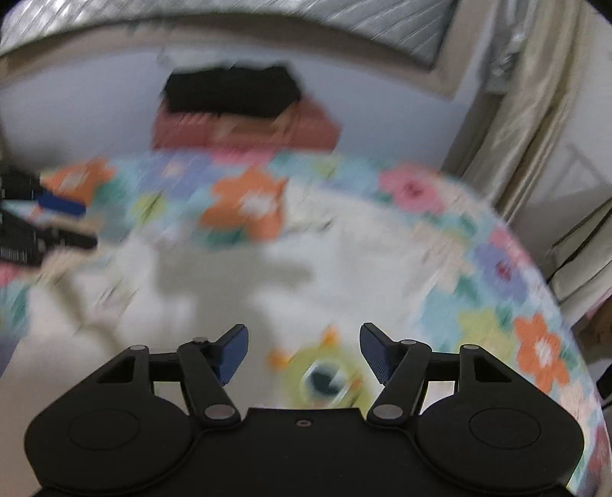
From where the picture was taken, the spot at pixel 169,214 is about 39.7 cm away.
From where the picture was taken, the spot at pixel 123,236 is about 35.5 cm away.
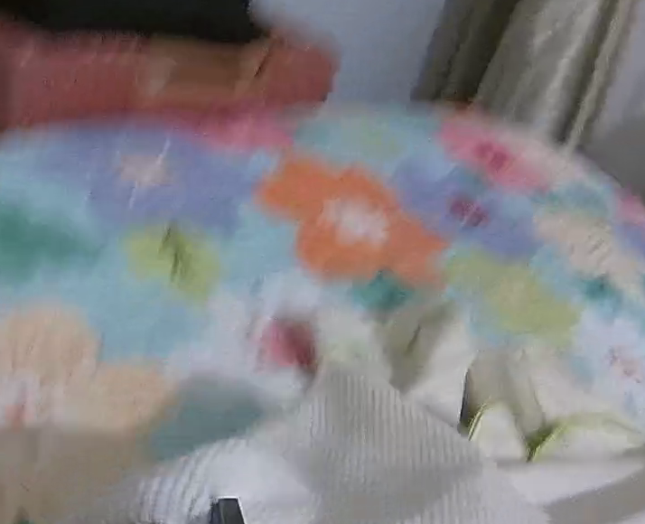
From where the picture was taken, the spot at pixel 598,367 is about 51.3 cm away.
From where the picture was taken, the spot at pixel 91,13 is about 50.7 cm away.
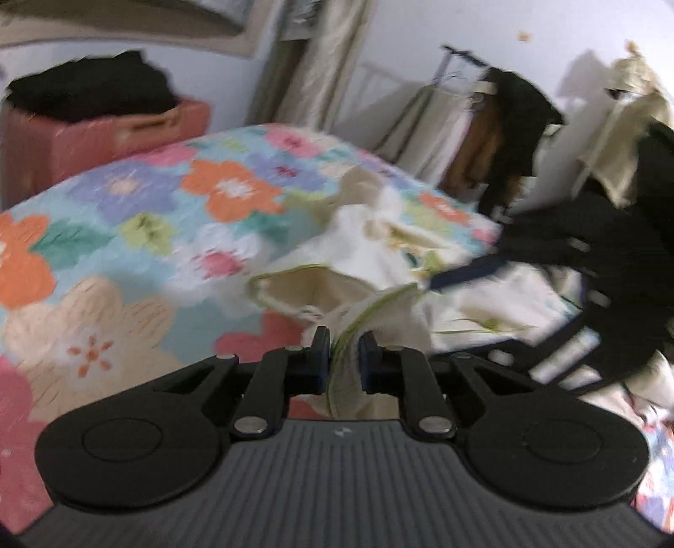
From where the picture was taken, the spot at pixel 541,286 is about 70.5 cm away.
From where the picture was taken, the spot at pixel 376,54 is about 131.3 cm away.
